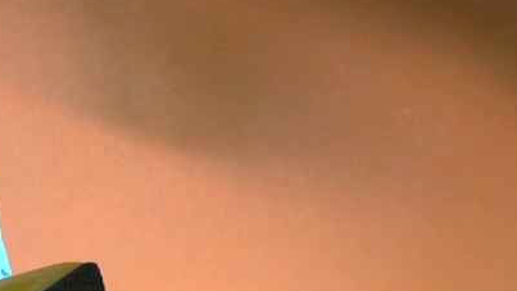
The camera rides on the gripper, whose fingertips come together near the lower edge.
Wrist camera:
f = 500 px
> Along the approach direction, how far is the sheet at column 330, row 109 past the fingertips?
32 millimeters
> Side offset from my fingertips to the sheet at column 330, row 109?
2 millimeters left
